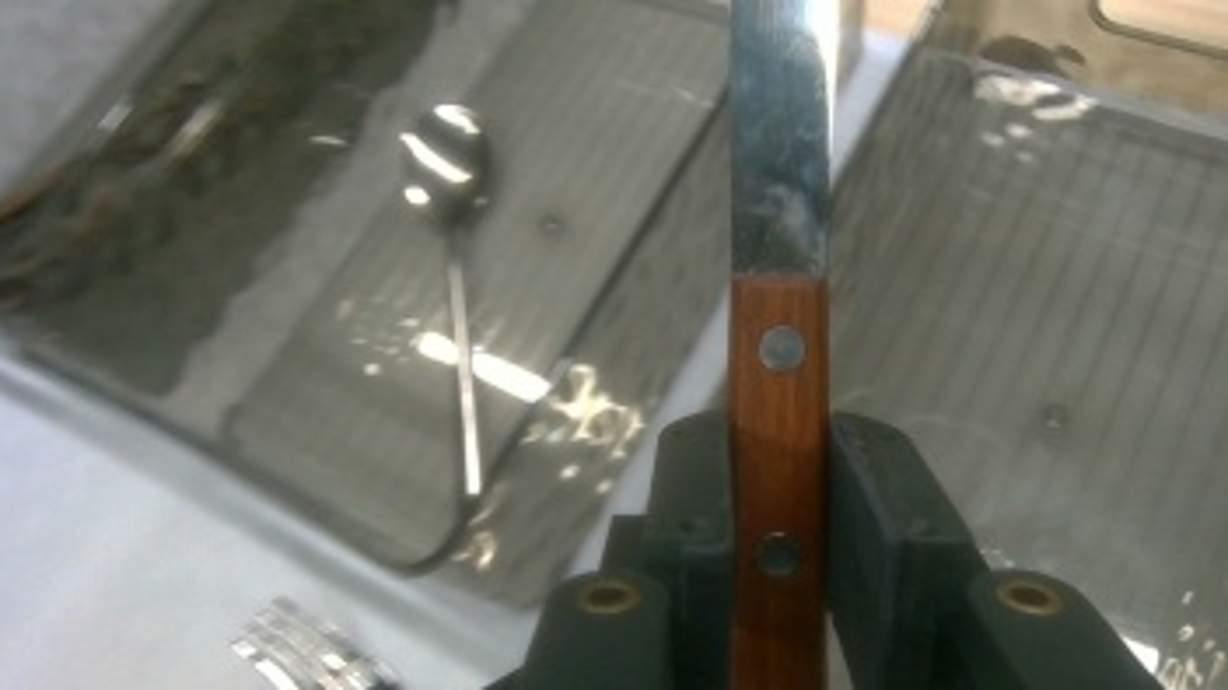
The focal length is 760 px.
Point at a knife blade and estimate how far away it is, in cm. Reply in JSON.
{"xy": [778, 120], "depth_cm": 9.2}
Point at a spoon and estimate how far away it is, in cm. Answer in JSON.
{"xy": [446, 166], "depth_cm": 28.7}
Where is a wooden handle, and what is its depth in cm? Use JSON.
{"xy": [774, 457], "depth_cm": 9.1}
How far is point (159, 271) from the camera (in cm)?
26.1
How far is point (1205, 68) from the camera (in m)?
0.25
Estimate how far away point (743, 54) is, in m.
0.09
